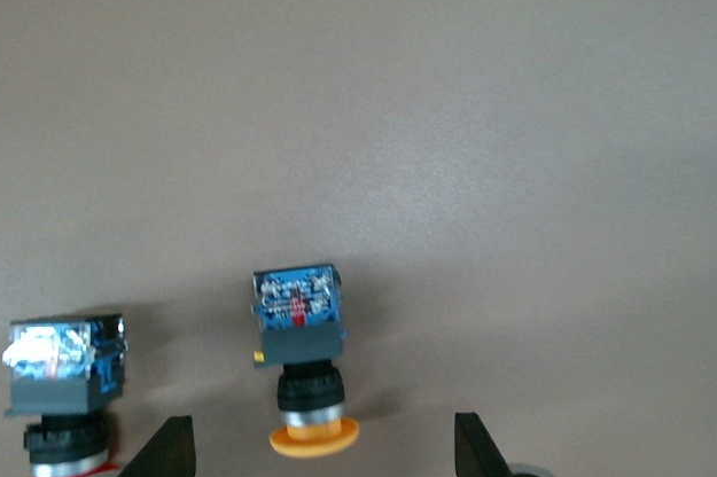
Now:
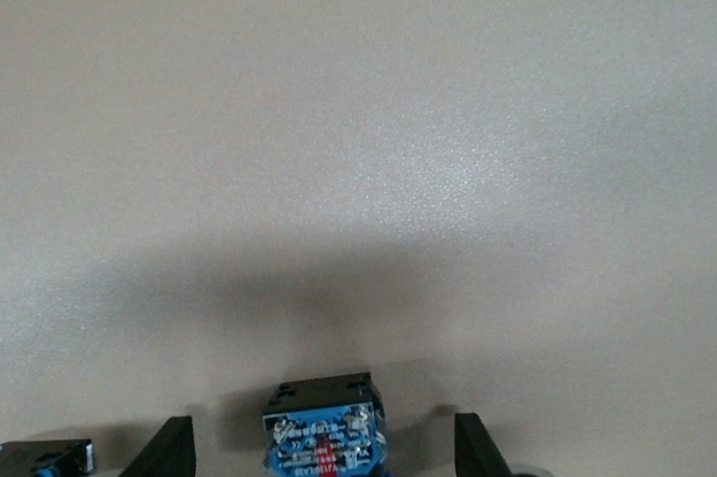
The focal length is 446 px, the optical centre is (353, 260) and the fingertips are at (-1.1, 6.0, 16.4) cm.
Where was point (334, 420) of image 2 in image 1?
[304, 279]
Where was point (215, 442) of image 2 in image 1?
[214, 315]
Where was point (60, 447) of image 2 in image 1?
[100, 315]
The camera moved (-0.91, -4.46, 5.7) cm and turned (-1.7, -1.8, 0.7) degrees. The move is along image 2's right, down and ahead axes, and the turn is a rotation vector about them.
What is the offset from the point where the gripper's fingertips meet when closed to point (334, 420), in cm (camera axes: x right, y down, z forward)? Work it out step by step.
In image 1: (304, 279)
Lens distortion: small
With the camera's turn undone = (304, 279) rotated by (1.7, 1.8, -0.7) degrees = (318, 266)
Parallax in y = 266 - 420 = -154 px
Pixels from centre = 266 - 260 = 6 px
Depth = (focal length × move down - pixels from centre × move ahead) / parallax = (446 × (-4.46) - 6 × 5.7) / (-154) = (-1989.16 - 34.2) / (-154) = -2023.36 / (-154) = 13.1 cm
Right of the camera = (x - centre x) × depth / focal length = (334 - 353) × 13.1 / 446 = -0.6 cm
Down from the camera = (y - centre y) × depth / focal length = (420 - 260) × 13.1 / 446 = 4.7 cm
Offset = (right, down, depth) - fingertips = (-0.6, 4.7, 13.1) - (-1.1, 6.0, 16.4) = (0.5, -1.3, -3.3) cm
Between the fingers? maybe
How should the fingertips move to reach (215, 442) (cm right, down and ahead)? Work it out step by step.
In image 1: (214, 315)
Lens distortion: small
With the camera's turn undone = (214, 315) rotated by (1.7, 1.8, -0.7) degrees = (230, 303)
Parallax in y = 303 - 442 = -139 px
Pixels from centre = 303 - 260 = 43 px
Depth = (focal length × move down - pixels from centre × move ahead) / parallax = (446 × (-4.46) - 43 × 5.7) / (-139) = (-1989.16 - 245.1) / (-139) = -2234.26 / (-139) = 16.1 cm
Right of the camera = (x - centre x) × depth / focal length = (215 - 353) × 16.1 / 446 = -5.0 cm
Down from the camera = (y - centre y) × depth / focal length = (442 - 260) × 16.1 / 446 = 6.6 cm
Offset = (right, down, depth) - fingertips = (-5.0, 6.6, 16.1) - (-1.1, 6.0, 16.4) = (-3.9, 0.6, -0.3) cm
Between the fingers? maybe
